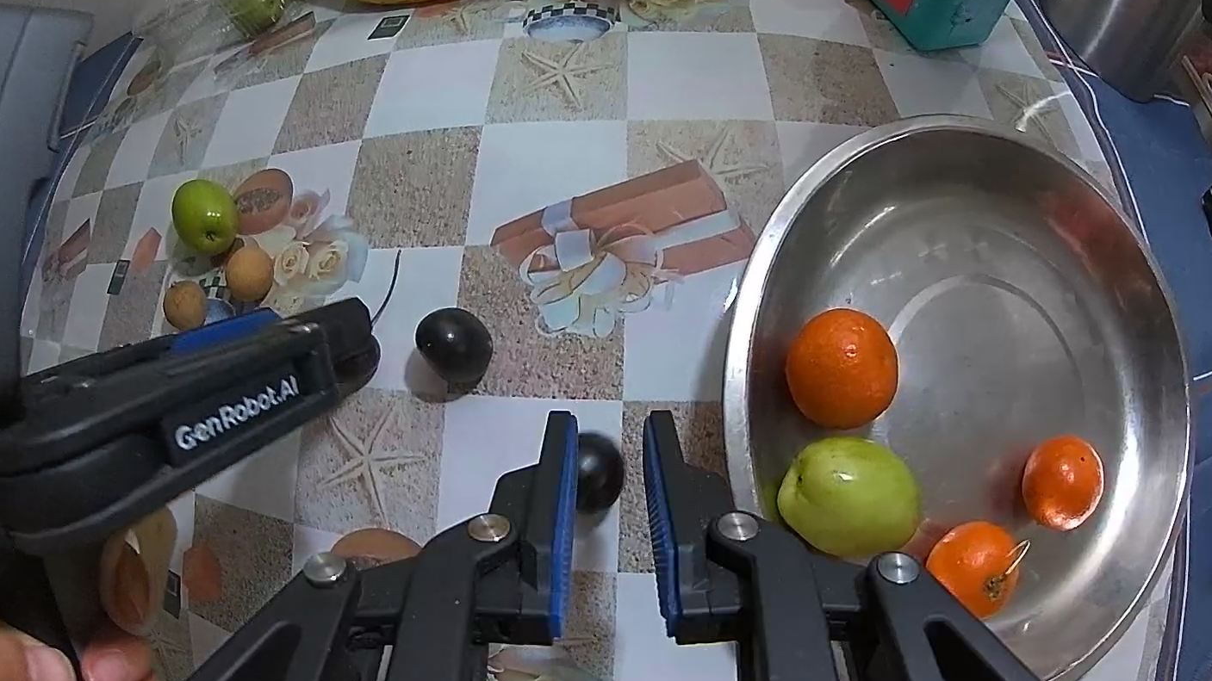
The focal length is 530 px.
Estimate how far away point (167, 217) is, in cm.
24.7
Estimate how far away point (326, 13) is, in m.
0.299
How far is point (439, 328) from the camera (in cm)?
17.6
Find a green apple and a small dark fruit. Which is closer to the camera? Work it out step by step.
Green apple: at (201, 210), depth ≈ 20.5 cm
Small dark fruit: at (455, 343), depth ≈ 17.5 cm
Comparison: 17.5 < 20.5
Closer to the camera: small dark fruit
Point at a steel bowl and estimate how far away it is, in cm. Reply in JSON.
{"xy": [1024, 303], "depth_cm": 17.9}
